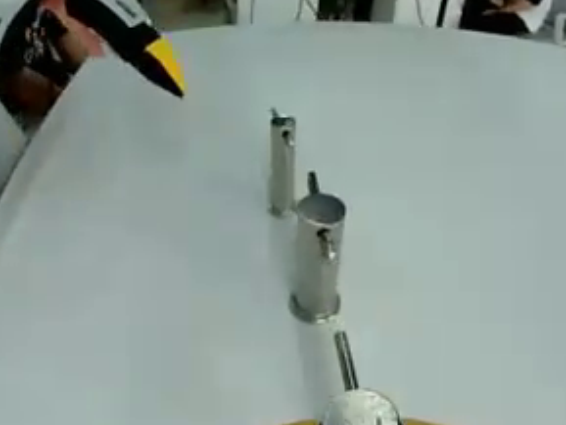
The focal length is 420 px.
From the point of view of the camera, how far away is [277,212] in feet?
0.842

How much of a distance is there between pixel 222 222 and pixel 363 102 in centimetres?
19.8

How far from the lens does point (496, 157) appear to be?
1.014ft

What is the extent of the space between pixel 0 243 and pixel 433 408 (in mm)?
281

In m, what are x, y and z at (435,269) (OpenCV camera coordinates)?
(0.085, 0.031, 0.219)

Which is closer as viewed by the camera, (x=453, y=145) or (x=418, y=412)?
(x=418, y=412)

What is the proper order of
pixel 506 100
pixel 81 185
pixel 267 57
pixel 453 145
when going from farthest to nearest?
1. pixel 267 57
2. pixel 506 100
3. pixel 453 145
4. pixel 81 185

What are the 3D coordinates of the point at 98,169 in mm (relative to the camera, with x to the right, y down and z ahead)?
(-143, -34, 298)

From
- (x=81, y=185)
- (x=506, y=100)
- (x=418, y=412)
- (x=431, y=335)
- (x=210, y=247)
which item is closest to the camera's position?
(x=418, y=412)

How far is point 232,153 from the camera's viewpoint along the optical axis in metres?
0.308

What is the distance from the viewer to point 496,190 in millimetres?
274

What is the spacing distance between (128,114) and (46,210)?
13.6 centimetres

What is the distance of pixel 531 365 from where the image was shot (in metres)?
0.169

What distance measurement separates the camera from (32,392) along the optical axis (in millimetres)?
163

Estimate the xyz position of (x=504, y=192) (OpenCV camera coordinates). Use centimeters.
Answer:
(16.0, -1.6, 27.2)

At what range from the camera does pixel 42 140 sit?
0.341 metres

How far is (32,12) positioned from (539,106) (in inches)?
19.95

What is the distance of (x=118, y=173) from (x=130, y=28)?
0.365ft

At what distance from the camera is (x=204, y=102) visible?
1.230 feet

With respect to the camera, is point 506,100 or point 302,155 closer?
point 302,155

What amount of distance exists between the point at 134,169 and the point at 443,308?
0.231m

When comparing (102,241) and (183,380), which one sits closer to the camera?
(183,380)

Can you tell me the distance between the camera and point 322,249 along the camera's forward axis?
16.3 centimetres
